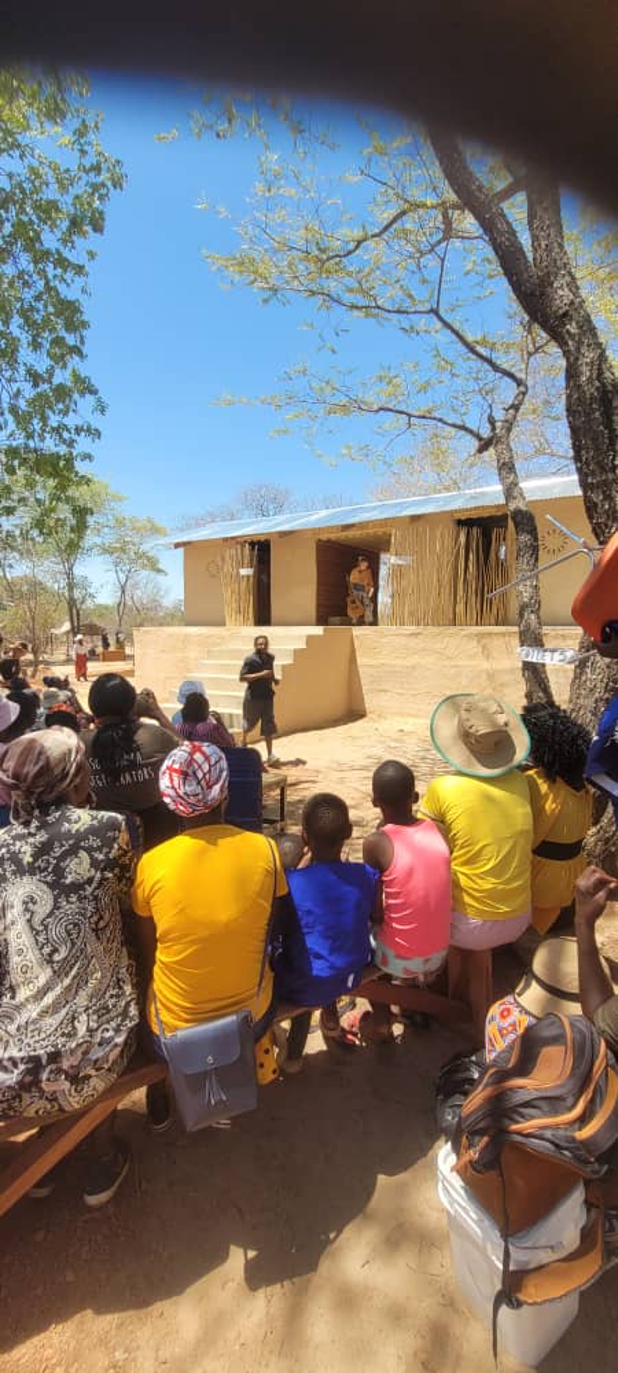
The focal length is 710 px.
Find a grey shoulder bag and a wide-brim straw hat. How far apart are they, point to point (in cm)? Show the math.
Grey shoulder bag: pixel (216, 1056), depth ≈ 166.5 cm
Wide-brim straw hat: pixel (479, 735), depth ≈ 207.8 cm
Offset in the image plane ≈ 101.9 cm
Depth offset = 207.8 − 166.5 = 41.3 cm
Total distance = √(offset in the image plane² + depth offset²) = √(101.9² + 41.3²) = 110.0 cm
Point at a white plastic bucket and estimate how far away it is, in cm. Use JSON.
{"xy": [526, 1254], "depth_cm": 144.9}
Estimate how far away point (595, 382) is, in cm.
259.4
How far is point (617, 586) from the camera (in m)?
1.449
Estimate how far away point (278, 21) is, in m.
1.255
